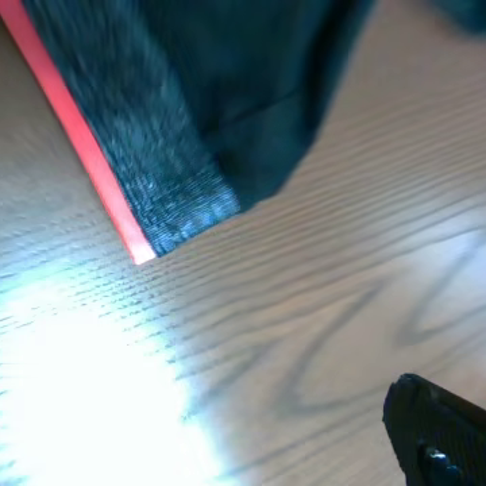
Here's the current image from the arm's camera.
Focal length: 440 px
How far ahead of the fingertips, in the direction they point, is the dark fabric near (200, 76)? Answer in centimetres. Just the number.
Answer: 13.1
